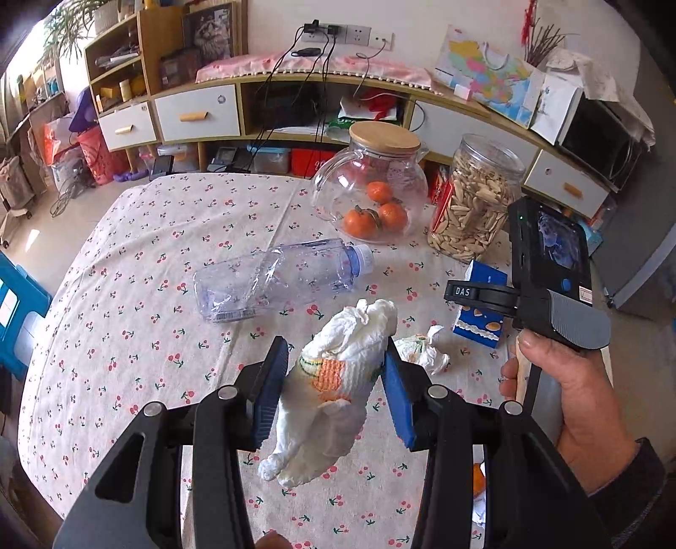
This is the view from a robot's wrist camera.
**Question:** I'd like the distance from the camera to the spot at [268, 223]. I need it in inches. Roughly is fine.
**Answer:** Maybe 13in.

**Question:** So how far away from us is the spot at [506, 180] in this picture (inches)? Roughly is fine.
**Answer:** Maybe 9in.

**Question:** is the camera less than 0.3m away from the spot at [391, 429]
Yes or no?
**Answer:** yes

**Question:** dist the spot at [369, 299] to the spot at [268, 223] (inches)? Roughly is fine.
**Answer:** Straight line: 7in.

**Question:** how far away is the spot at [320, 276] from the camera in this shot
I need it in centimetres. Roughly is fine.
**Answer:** 26cm from the camera.

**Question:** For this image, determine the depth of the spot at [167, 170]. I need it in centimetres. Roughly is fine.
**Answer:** It's roughly 82cm from the lens.

